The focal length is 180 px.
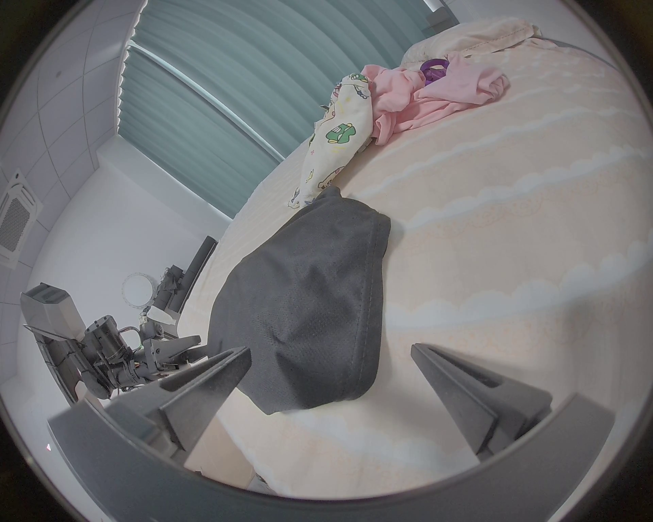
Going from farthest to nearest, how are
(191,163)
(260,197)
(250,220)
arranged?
(191,163)
(260,197)
(250,220)

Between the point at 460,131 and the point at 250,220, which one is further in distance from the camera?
the point at 250,220

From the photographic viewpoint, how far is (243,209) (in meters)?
1.27

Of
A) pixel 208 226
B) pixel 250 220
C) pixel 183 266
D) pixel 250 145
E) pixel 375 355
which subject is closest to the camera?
pixel 375 355

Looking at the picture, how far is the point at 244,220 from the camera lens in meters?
0.85

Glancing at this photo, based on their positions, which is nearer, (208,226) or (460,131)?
(460,131)

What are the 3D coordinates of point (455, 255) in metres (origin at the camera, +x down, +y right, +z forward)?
(-0.004, 0.083, 0.097)

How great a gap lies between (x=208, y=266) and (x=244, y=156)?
1.41m

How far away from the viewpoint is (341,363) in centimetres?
9.6

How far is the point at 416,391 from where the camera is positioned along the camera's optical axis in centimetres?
7.4

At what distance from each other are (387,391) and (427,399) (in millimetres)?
23

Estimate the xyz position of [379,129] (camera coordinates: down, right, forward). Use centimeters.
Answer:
(-20.5, 8.2, 22.8)

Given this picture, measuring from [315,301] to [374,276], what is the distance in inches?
1.78

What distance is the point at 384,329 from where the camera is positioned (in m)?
0.11

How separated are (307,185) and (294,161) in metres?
0.69

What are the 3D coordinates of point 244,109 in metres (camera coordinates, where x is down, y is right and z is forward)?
(-1.401, -0.748, 1.209)

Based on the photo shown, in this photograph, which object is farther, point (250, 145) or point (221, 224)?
point (221, 224)

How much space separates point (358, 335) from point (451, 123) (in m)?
0.27

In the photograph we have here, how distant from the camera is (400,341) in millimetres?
96

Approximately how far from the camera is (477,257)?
8.6 centimetres

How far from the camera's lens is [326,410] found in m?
0.10

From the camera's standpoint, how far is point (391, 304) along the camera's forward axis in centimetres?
11.3

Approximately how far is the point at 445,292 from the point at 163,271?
3023mm
